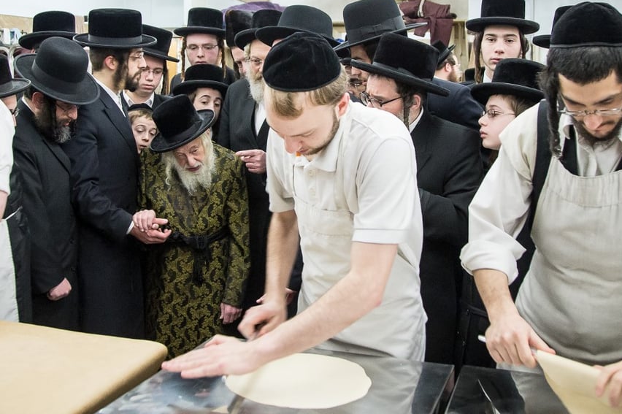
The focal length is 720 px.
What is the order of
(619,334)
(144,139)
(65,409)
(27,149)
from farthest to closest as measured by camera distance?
(144,139)
(27,149)
(619,334)
(65,409)

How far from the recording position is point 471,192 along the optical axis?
2.41 m

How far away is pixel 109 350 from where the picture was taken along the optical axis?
1.71 metres

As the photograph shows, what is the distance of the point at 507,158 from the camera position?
5.71 feet

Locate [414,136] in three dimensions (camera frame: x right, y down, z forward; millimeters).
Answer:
(356, -242, 2475)

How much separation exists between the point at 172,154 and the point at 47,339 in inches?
46.9

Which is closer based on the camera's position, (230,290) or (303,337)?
(303,337)

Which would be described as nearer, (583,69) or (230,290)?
(583,69)

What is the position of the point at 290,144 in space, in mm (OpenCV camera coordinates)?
(-47, -145, 1677)

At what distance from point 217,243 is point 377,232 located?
1346 mm

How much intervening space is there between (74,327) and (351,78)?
4.92ft

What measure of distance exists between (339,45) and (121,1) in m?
8.14

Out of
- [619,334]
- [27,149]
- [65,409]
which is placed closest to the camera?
[65,409]

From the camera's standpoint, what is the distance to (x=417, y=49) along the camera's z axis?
2.42m

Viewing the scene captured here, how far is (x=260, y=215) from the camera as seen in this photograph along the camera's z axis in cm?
299

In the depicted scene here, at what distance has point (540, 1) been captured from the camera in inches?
485

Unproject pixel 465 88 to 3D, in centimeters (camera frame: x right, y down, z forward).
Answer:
(63, -49, 294)

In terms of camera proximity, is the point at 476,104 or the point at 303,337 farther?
the point at 476,104

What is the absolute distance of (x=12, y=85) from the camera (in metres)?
2.88

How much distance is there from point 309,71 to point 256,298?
1.62 m

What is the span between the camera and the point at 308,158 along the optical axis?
1800 mm

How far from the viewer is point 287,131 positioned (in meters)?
1.62

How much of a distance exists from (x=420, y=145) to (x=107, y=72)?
1.44 metres
